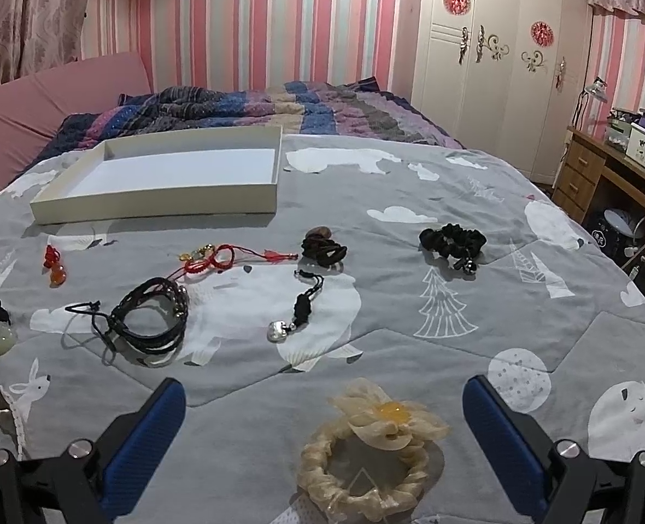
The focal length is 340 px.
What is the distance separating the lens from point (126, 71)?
2.109m

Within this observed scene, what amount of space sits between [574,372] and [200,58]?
3175 mm

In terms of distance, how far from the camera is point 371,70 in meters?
2.586

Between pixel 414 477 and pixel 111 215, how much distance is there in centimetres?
38.5

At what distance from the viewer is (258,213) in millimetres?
356

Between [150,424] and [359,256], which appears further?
[359,256]

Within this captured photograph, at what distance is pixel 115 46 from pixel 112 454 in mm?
3159

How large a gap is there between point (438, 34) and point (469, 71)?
0.367 metres

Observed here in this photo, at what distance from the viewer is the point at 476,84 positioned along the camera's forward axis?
2.088 m

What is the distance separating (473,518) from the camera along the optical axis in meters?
0.126

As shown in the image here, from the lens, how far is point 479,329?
240 millimetres

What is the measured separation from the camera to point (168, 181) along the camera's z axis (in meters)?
0.416

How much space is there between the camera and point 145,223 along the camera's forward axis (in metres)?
0.331

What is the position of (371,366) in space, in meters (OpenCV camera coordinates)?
(0.032, 0.067, 0.210)

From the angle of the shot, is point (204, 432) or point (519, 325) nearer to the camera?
point (204, 432)

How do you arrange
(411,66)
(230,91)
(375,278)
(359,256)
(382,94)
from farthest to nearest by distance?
1. (230,91)
2. (382,94)
3. (411,66)
4. (359,256)
5. (375,278)

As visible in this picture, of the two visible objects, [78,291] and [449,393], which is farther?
[78,291]

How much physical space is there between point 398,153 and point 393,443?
19.37 inches

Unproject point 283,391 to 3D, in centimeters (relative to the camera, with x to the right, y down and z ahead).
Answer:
(-2.4, 7.7, 19.1)

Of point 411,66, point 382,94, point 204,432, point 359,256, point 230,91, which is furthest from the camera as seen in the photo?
point 230,91

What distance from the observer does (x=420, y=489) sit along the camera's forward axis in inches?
5.40

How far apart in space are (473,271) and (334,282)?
13.1 cm

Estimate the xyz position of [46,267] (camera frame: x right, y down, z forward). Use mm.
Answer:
(-285, 1, 262)
